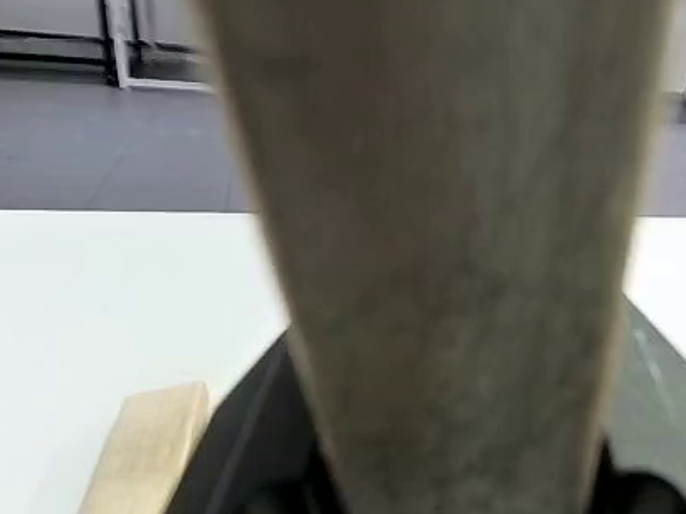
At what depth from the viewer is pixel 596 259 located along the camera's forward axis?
0.046 meters

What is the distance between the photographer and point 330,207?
48 millimetres

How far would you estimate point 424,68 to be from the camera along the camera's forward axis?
4.1 cm

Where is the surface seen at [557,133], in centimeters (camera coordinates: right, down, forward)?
(1.8, -1.1, 4.1)

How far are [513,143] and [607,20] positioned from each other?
1.2 cm

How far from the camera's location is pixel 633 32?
37 mm

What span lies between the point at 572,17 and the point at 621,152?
0.012 meters

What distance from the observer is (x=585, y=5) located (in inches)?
1.44

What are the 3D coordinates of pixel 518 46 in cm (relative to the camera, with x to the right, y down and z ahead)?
(1.4, -1.7, 3.9)

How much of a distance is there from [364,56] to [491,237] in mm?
20

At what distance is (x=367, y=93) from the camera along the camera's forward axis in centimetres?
4.2

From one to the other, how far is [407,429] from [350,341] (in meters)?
0.013

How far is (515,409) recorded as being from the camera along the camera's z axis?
5.5 centimetres

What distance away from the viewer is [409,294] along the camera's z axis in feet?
0.167

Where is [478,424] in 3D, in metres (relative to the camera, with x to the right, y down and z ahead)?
(0.015, 0.019, 0.056)

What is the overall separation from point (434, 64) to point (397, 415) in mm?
38

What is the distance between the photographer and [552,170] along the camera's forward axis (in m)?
0.043
